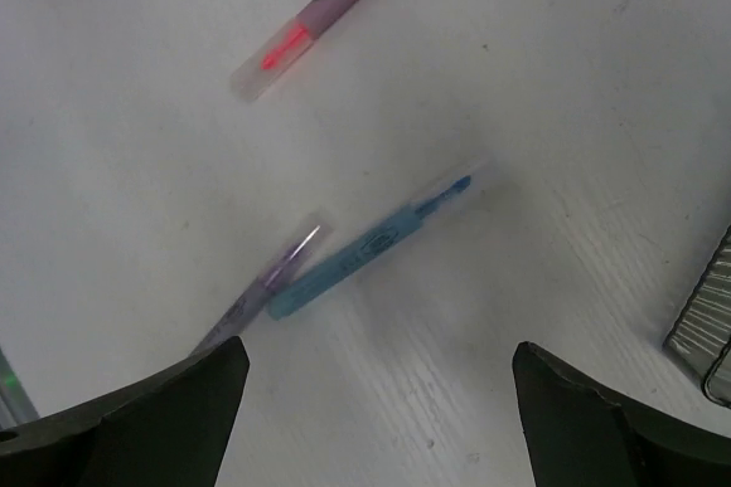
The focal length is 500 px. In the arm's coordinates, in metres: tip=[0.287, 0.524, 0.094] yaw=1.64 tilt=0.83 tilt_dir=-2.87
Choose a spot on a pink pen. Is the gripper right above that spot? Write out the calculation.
Pink pen: pixel (303, 38)
Going straight down, the gripper lands at: (418, 325)
Gap right in the image ≈ -0.049 m
Gap up in the image ≈ 0.121 m
Image right, in the arm's axes = (cos(yaw), sin(yaw)) = (cos(1.64), sin(1.64)) = (-0.069, 0.998)
Image up, in the arm's axes = (-sin(yaw), cos(yaw)) = (-0.998, -0.069)
Move = gap right × image right + gap up × image up = -0.049 × (-0.069, 0.998) + 0.121 × (-0.998, -0.069) = (-0.117, -0.057) m
Goal = tip + move = (0.287, 0.524) + (-0.117, -0.057) = (0.170, 0.467) m
Distance to move = √((-0.117)² + (-0.057)²) = 0.130 m
Lined up (within 0.02 m)? 0.130 ≥ 0.02, so no
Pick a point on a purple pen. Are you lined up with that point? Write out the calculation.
Purple pen: pixel (280, 272)
Going straight down, the gripper lands at: (418, 325)
Gap right in the image ≈ -0.061 m
Gap up in the image ≈ 0.022 m
Image right, in the arm's axes = (cos(yaw), sin(yaw)) = (cos(1.64), sin(1.64)) = (-0.069, 0.998)
Image up, in the arm's axes = (-sin(yaw), cos(yaw)) = (-0.998, -0.069)
Move = gap right × image right + gap up × image up = -0.061 × (-0.069, 0.998) + 0.022 × (-0.998, -0.069) = (-0.018, -0.062) m
Goal = tip + move = (0.287, 0.524) + (-0.018, -0.062) = (0.269, 0.462) m
Distance to move = √((-0.018)² + (-0.062)²) = 0.065 m
Lined up (within 0.02 m)? 0.065 ≥ 0.02, so no
